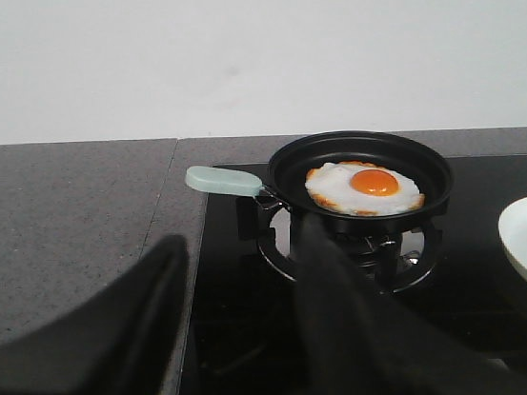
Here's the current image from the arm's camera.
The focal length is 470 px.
[request] Starting from the centre of the picture, which direction leads away from the fried egg at <354, 187>, right or left?
[reply] left
[request] If the fried egg at <354, 187> is dragged toward the pale green handle, which side of the fried egg at <354, 187> leads, left or right?
[reply] left
